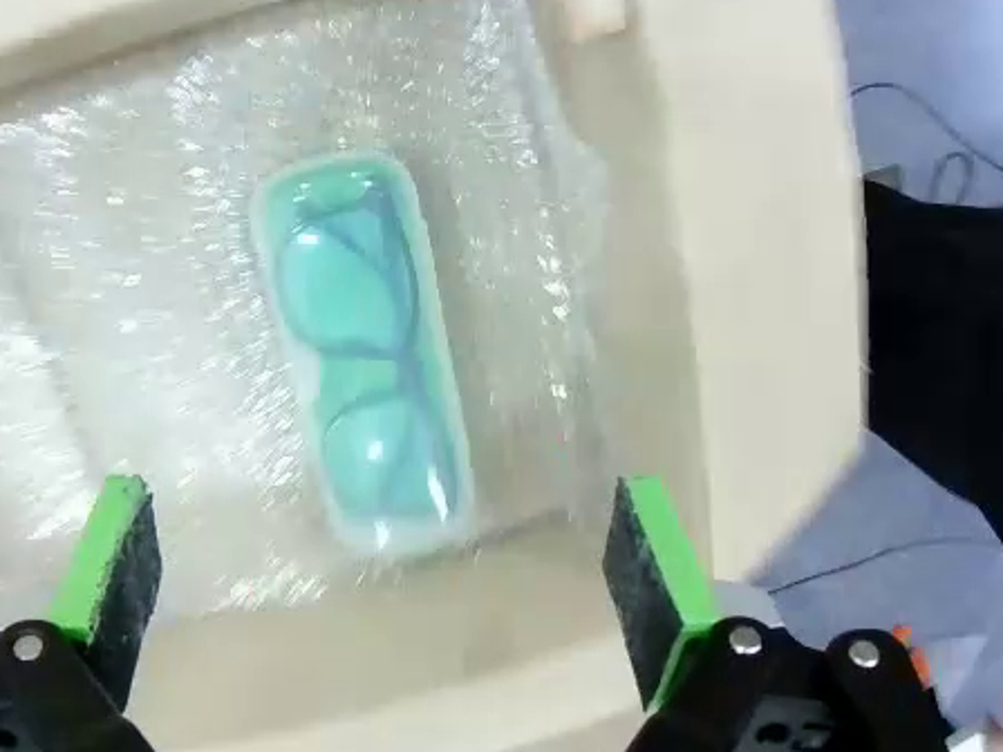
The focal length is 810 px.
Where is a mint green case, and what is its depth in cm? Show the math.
Position in the image: (366, 352)
Edges: (314, 370), (446, 335)
Apparent size = √((446 − 314)² + (370 − 335)²) = 137 px
Real size ≈ 5.0 cm
Depth = focal length × real size ÷ apparent size = 810 × 5.0 ÷ 137 = 29.6 cm
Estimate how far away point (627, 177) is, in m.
0.23
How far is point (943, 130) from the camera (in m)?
1.29
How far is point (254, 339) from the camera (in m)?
0.31
